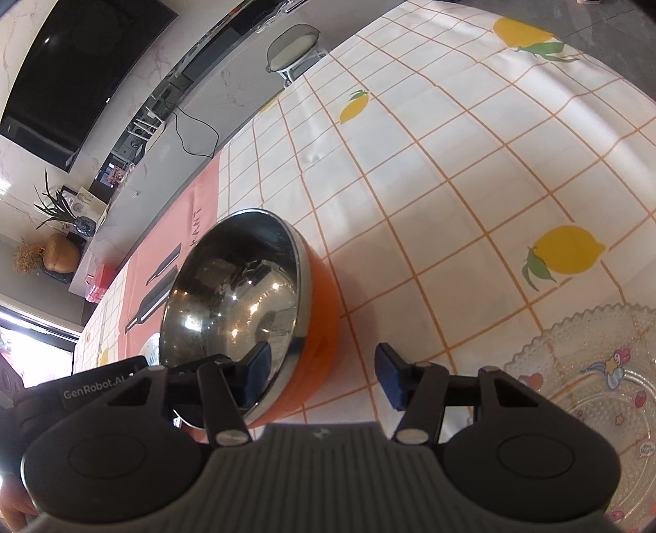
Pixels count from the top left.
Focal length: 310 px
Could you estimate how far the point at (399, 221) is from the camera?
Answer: 19.2 centimetres
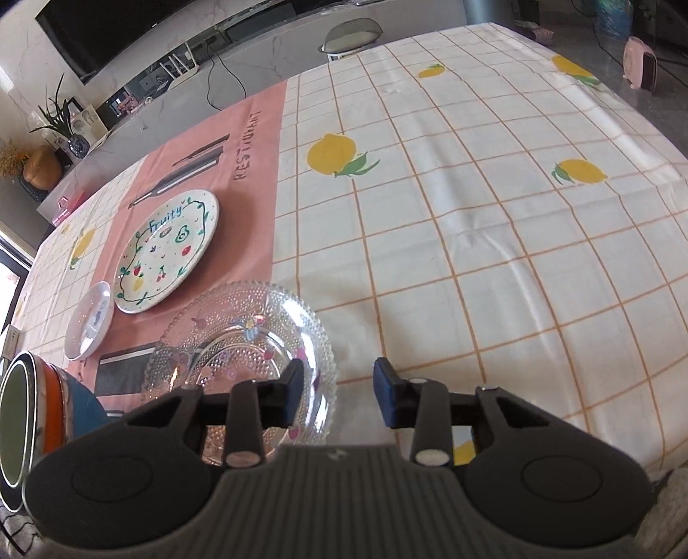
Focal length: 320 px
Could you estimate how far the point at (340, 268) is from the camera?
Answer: 20.9 centimetres
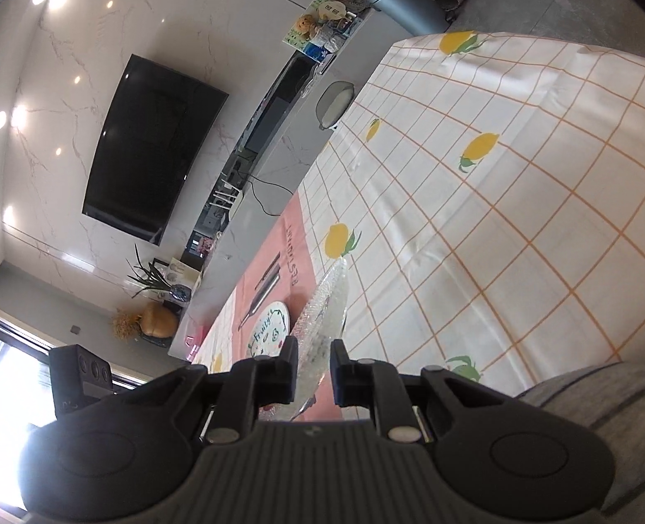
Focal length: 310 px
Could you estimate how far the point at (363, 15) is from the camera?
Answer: 129.7 centimetres
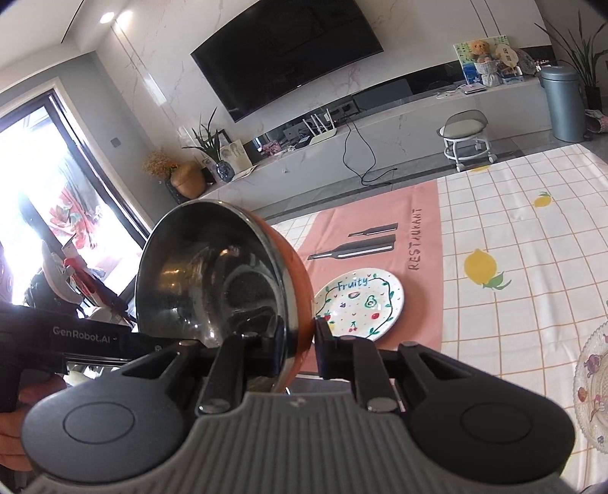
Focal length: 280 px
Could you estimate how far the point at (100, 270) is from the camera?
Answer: 259.4 centimetres
